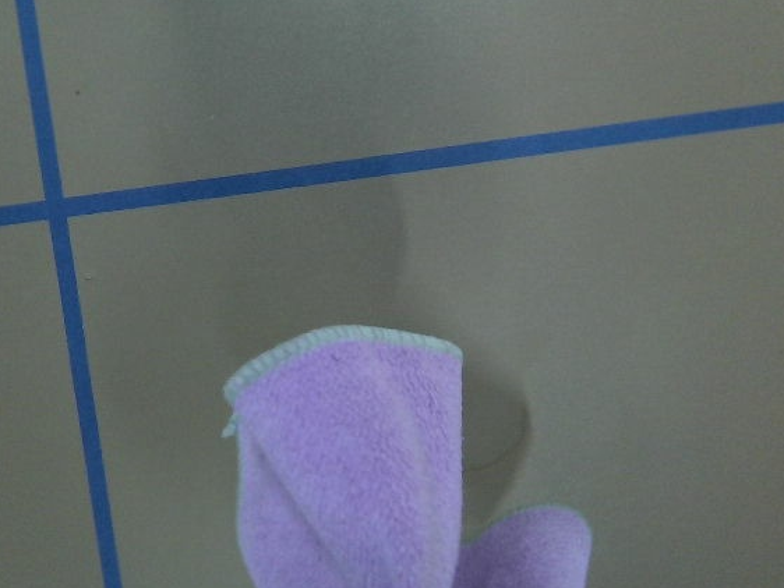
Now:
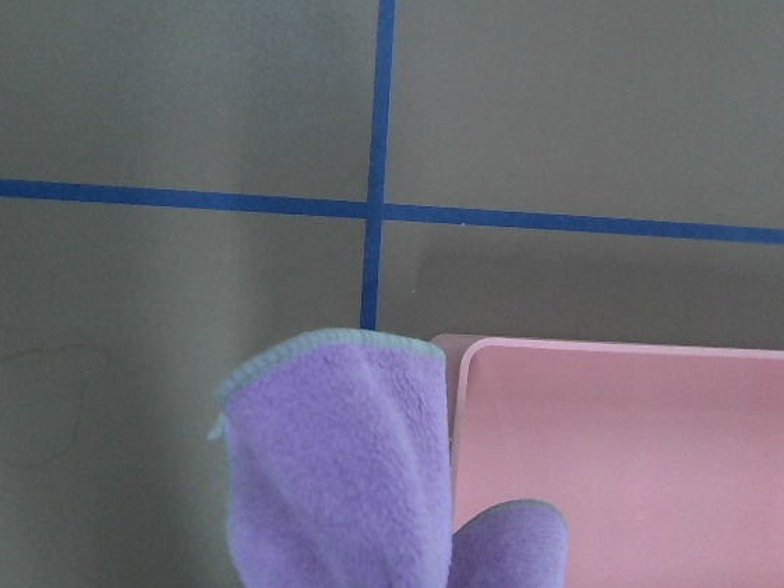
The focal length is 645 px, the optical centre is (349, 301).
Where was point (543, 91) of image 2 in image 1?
out of view
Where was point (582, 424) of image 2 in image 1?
out of view
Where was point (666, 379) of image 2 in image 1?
out of view
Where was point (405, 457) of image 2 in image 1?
moved
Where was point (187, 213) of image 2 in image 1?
[621, 152]
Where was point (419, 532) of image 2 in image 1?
moved
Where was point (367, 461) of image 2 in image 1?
moved
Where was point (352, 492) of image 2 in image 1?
moved
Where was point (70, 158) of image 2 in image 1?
[477, 112]
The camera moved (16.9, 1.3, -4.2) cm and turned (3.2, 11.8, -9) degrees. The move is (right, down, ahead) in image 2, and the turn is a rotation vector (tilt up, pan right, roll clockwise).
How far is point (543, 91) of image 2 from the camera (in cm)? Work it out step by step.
In image 1: out of view, so can't triangulate
Depth ≈ 40.6 cm
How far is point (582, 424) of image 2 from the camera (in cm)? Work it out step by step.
In image 1: out of view, so can't triangulate
Depth ≈ 41.8 cm
